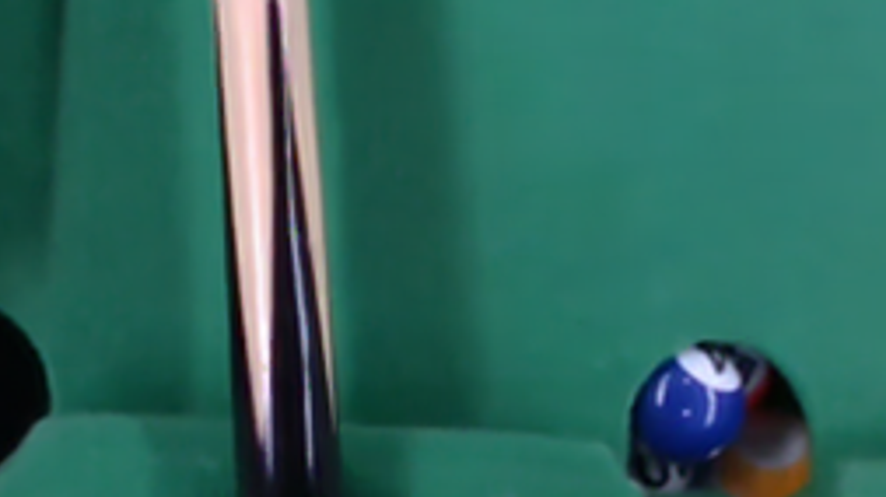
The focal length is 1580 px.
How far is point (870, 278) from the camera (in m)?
0.301
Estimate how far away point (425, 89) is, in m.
0.297
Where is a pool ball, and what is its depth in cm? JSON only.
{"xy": [691, 407], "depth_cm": 30.2}
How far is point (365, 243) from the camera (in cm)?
29.7
